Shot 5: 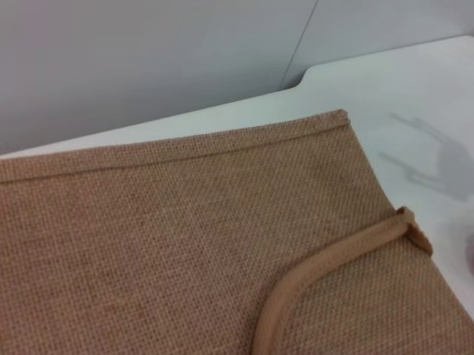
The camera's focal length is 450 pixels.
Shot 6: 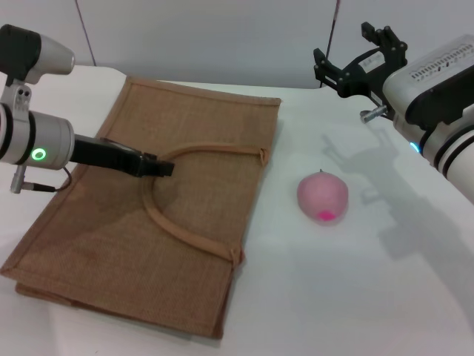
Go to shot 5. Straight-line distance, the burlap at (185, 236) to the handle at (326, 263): 7 cm.
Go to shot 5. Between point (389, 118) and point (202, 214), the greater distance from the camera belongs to point (389, 118).
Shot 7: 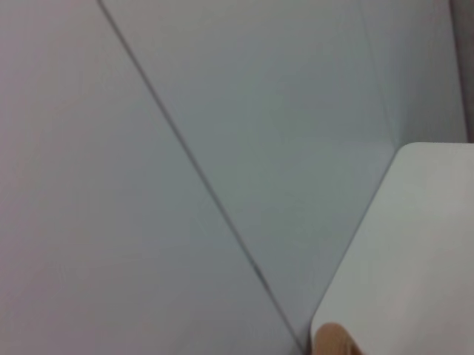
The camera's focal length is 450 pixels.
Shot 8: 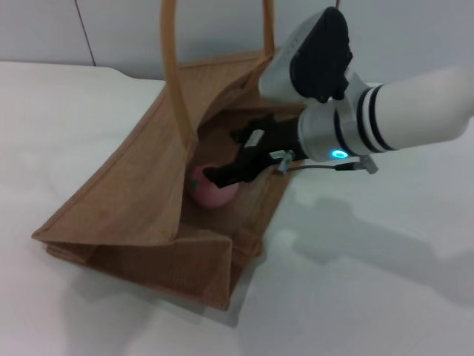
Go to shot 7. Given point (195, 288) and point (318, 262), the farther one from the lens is point (318, 262).
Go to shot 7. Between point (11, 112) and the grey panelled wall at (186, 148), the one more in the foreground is point (11, 112).
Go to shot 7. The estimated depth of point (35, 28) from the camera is 28 cm.
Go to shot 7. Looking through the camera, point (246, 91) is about 44 cm away.
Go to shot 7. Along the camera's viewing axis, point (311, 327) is 55 cm out.
